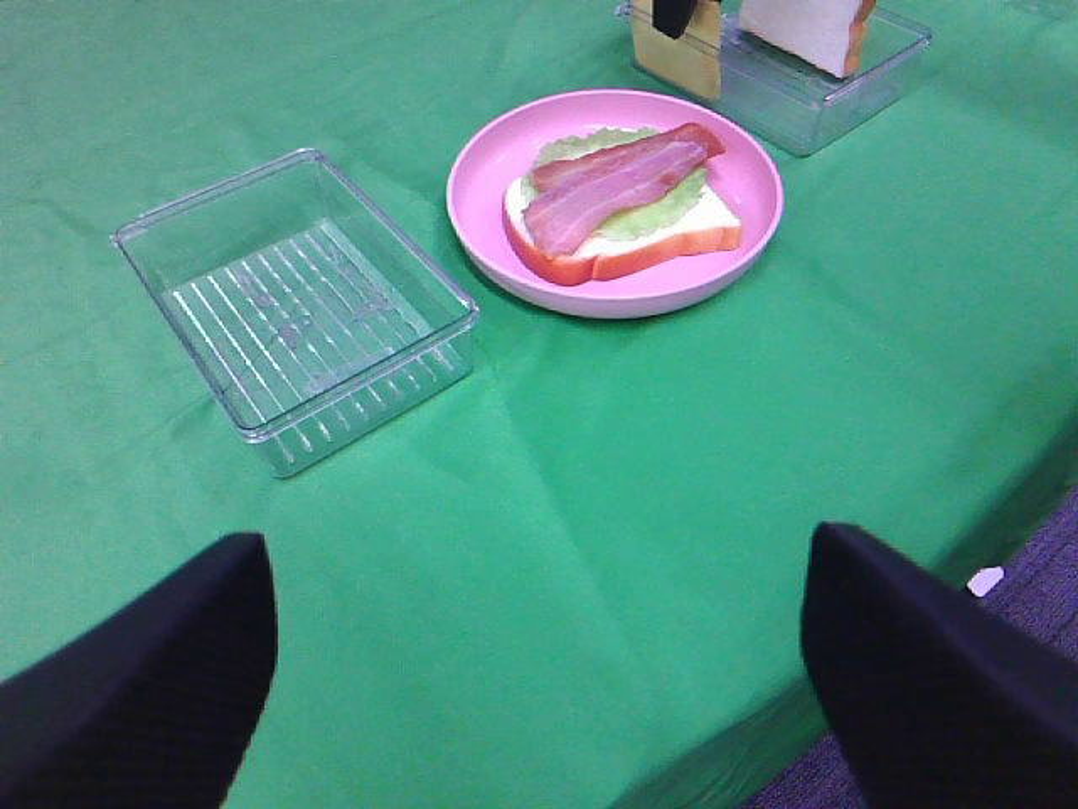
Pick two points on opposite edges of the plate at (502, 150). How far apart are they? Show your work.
Real size ≈ 20.7 cm
Edge pixels: (448, 203), (782, 203)
Size in the image = 782 − 448 = 334 px
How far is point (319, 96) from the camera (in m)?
0.66
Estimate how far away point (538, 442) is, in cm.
43.5
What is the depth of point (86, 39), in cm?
73.0
